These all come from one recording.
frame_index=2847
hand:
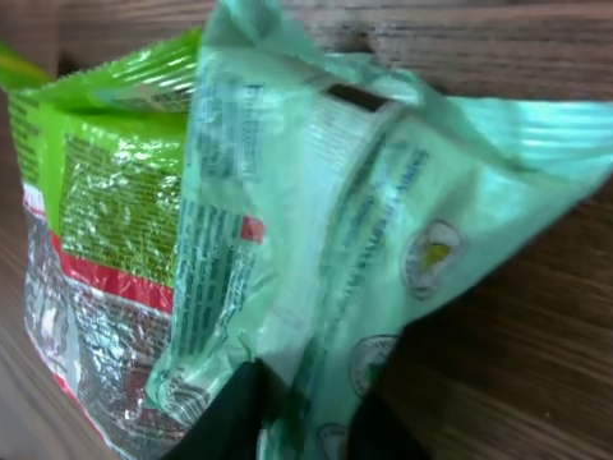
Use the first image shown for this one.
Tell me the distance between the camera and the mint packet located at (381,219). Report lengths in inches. 2.4
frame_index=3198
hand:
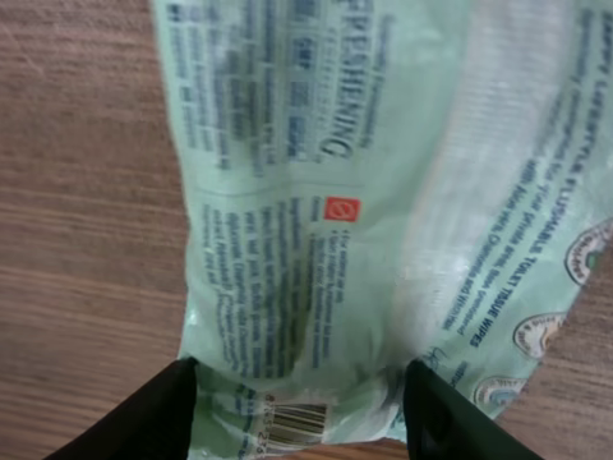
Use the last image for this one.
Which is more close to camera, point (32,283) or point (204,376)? point (204,376)
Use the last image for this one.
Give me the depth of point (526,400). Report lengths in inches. 4.4
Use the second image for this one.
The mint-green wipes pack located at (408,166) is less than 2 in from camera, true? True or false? false
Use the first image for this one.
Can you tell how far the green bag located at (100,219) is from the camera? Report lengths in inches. 5.1
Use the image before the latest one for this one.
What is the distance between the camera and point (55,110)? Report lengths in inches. 5.2
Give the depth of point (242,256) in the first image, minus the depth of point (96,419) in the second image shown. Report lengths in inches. -2.1
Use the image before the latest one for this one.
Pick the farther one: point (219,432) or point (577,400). point (577,400)
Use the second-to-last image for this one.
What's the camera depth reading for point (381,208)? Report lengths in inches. 2.4
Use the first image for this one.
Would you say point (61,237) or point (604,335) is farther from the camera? point (61,237)
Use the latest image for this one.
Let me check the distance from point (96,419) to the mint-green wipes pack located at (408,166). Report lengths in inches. 5.3
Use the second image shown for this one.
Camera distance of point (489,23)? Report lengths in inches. 2.9
